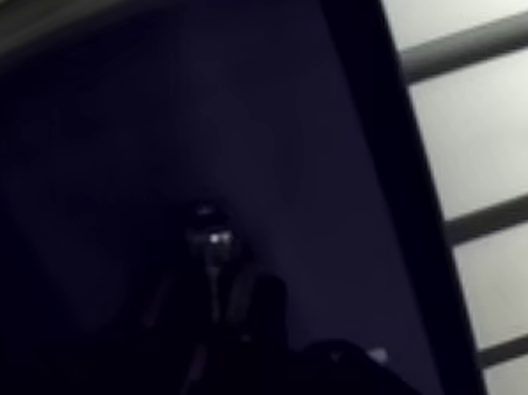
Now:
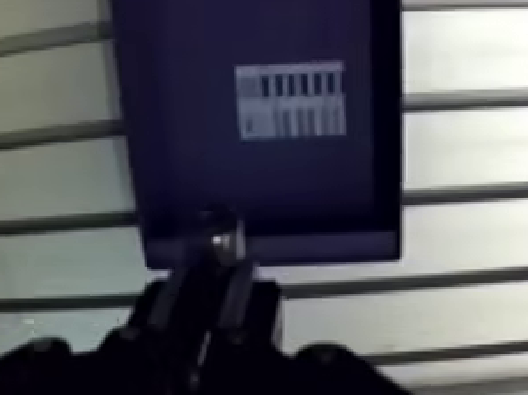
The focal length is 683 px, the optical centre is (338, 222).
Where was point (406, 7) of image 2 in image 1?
[463, 233]
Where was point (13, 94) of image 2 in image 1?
out of view
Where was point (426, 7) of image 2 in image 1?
[494, 225]
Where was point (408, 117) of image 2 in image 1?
[496, 372]
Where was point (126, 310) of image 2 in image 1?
out of view
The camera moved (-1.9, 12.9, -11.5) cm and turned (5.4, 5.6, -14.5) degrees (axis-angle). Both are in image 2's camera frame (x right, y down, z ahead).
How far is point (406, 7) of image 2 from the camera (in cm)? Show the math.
Match in image 1: (463, 233)
Lens distortion: too large to triangulate
Estimated depth ≈ 31.0 cm
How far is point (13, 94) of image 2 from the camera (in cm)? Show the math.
Match in image 1: out of view, so can't triangulate
Estimated depth ≈ 31.7 cm
